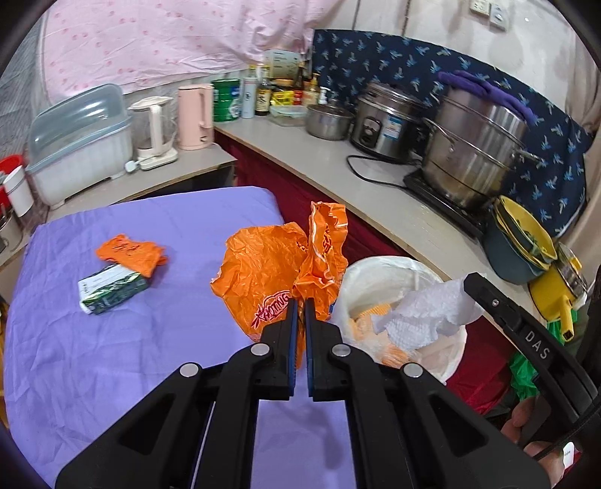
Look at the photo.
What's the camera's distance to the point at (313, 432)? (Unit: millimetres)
216 millimetres
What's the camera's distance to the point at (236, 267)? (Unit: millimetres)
154 millimetres
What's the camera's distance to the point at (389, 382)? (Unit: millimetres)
64 millimetres
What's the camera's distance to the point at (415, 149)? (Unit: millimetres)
892 millimetres
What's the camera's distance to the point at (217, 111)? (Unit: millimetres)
791 millimetres
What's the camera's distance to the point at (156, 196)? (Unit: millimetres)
572 millimetres
